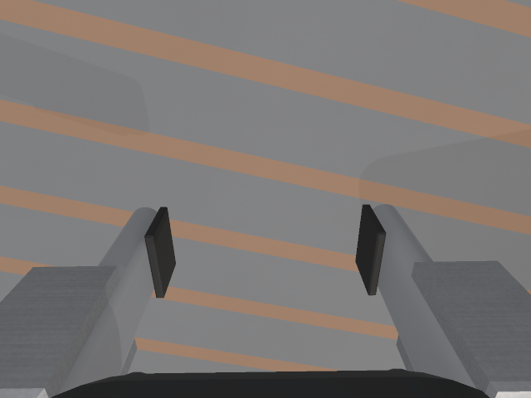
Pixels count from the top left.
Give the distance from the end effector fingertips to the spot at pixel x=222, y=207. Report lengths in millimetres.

The gap is 56 mm.

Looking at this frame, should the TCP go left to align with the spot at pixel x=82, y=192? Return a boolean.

True

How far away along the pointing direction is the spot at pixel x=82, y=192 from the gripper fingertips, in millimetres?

Roughly 50 mm.

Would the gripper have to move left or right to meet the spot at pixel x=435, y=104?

Right, no doubt.

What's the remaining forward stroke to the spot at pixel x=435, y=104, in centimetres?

That'd be 5.1 cm.

